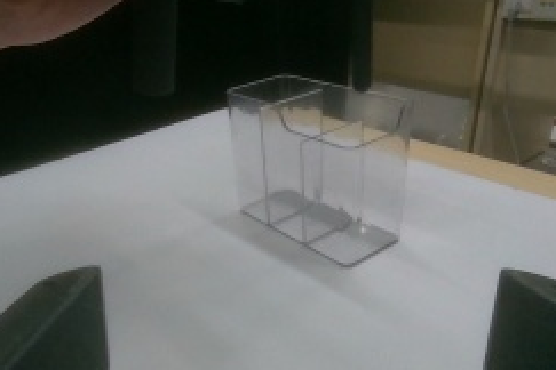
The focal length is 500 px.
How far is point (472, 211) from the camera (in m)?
0.397
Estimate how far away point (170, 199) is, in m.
0.456
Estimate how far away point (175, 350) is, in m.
0.288
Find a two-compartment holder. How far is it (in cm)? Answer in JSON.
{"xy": [337, 215], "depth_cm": 32.7}
